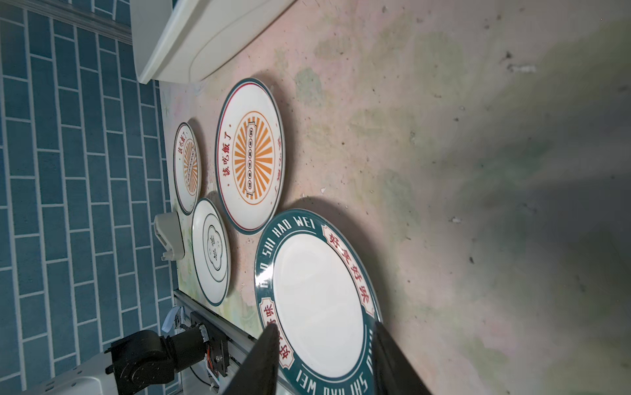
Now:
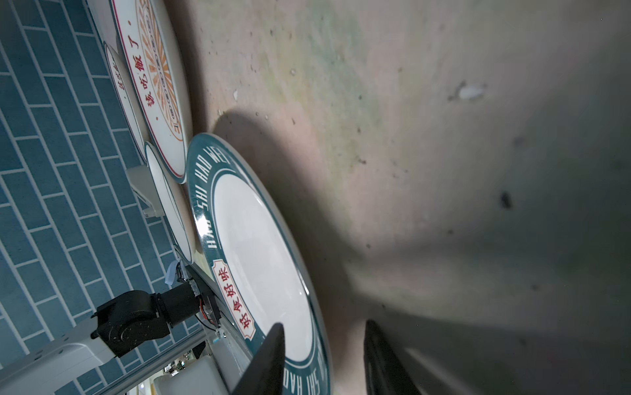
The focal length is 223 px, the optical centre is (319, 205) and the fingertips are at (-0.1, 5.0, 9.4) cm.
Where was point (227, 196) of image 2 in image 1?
[293, 248]
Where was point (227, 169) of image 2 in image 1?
[306, 231]
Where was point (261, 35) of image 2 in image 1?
[353, 170]
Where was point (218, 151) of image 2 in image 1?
[308, 220]
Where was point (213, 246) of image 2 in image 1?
[264, 286]
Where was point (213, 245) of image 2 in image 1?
[265, 285]
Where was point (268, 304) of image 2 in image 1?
[310, 337]
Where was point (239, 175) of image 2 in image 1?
[323, 236]
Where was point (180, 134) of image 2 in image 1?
[254, 200]
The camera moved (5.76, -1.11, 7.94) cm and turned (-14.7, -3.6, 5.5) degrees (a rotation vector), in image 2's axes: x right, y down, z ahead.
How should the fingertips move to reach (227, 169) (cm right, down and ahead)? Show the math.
Match in image 1: (306, 231)
Lens distortion: small
With the camera's turn undone = (306, 231) rotated by (14.7, 3.6, -5.5) degrees = (320, 174)
Shift in x = 320 - 227 = 93 px
Pixels from centre = 320 - 319 = 1 px
Depth = (focal length · move right - pixels from centre · move ahead) / shift = (223 · 5.76 - 1 · 7.94) / 93 = (1284.48 - 7.94) / 93 = 1276.54 / 93 = 13.7 cm
Right of the camera = (x - centre x) · depth / focal length = (227 - 319) · 13.7 / 223 = -5.7 cm
Down from the camera = (y - centre y) · depth / focal length = (169 - 205) · 13.7 / 223 = -2.2 cm
From the fingertips = (right, down, depth) - fingertips = (-5.7, -2.2, 13.7) - (-0.1, 5.0, 9.4) = (-5.6, -7.2, 4.3) cm
Between the fingers? no
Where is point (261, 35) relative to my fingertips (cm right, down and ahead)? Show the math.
Match in image 1: (353, 170)
Lens distortion: small
With the camera's turn undone = (353, 170) rotated by (14.7, 3.6, -5.5) degrees = (364, 102)
Shift in x = 364 - 261 = 103 px
Pixels from centre = 364 - 319 = 45 px
Depth = (focal length · move right - pixels from centre · move ahead) / shift = (223 · 5.76 - 45 · 7.94) / 103 = (1284.48 - 357.3) / 103 = 927.18 / 103 = 9.0 cm
Right of the camera ≈ -2.4 cm
Down from the camera ≈ -6.4 cm
From the fingertips = (right, down, depth) - fingertips = (-2.4, -6.4, 9.0) - (-0.1, 5.0, 9.4) = (-2.3, -11.4, -0.4) cm
Between the fingers? no
